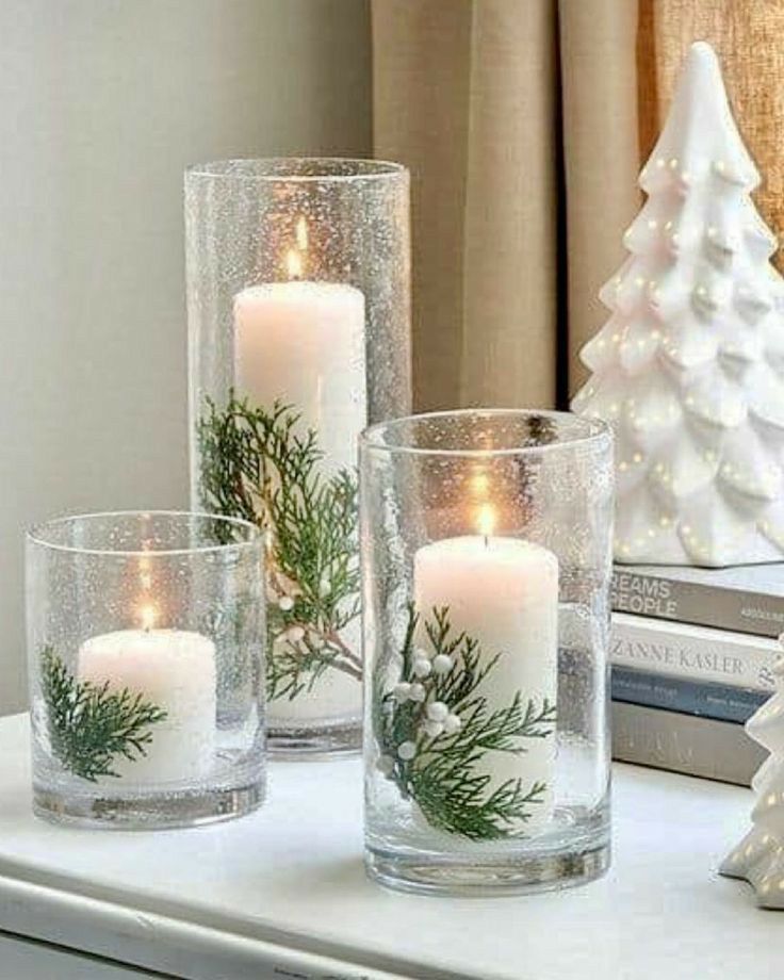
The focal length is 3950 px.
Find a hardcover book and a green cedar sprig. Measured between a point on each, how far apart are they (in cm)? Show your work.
Hardcover book: at (684, 744), depth ≈ 212.1 cm
Green cedar sprig: at (293, 531), depth ≈ 212.1 cm
Gap in the image plane ≈ 23.9 cm
Depth gap = 212.1 − 212.1 = 0.0 cm
Total distance = √(gap in the image plane² + depth gap²) = √(23.9² + 0.0²) = 23.9 cm
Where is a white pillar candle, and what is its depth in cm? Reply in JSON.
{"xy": [327, 402], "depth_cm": 212.0}
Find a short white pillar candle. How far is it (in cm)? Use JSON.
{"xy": [508, 631], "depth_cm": 190.5}
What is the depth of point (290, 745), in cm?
214.0
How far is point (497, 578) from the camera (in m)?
1.904
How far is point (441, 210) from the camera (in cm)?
266.6
